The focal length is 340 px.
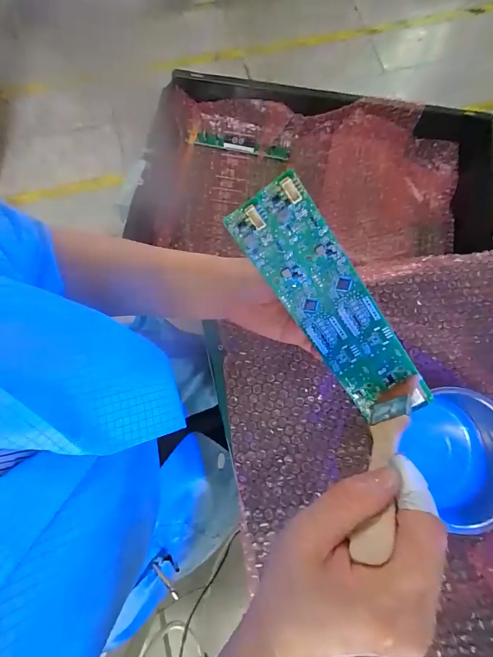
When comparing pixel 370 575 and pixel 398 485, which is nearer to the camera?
pixel 370 575

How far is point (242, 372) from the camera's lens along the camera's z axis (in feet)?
1.235

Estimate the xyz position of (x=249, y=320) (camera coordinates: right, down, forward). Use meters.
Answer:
(0.003, -0.007, 0.299)

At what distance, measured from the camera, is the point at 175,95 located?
2.116 feet

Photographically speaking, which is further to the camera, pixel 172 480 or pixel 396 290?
pixel 396 290

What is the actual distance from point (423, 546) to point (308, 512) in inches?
2.14

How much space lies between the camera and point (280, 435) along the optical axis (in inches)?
14.38

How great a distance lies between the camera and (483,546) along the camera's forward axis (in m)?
0.338

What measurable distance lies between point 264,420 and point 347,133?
0.575 meters

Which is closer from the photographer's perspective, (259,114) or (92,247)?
(92,247)

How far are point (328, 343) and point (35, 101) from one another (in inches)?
74.84

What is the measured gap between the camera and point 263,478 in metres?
0.355

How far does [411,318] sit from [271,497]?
0.256 meters

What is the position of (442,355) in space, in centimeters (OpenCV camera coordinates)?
(22.1, 3.0, 37.9)

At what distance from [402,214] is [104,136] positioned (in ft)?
4.354

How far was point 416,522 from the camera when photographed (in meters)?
0.150

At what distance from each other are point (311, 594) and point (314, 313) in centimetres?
15.6

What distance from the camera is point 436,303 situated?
1.325 ft

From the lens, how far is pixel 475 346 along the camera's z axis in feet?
1.286

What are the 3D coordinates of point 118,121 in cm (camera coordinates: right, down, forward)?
(-53.9, -87.1, 141.2)

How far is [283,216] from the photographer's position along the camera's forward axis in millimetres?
205

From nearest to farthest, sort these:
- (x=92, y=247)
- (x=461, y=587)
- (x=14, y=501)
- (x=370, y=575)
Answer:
1. (x=370, y=575)
2. (x=14, y=501)
3. (x=92, y=247)
4. (x=461, y=587)

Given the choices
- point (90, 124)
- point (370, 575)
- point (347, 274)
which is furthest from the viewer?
point (90, 124)
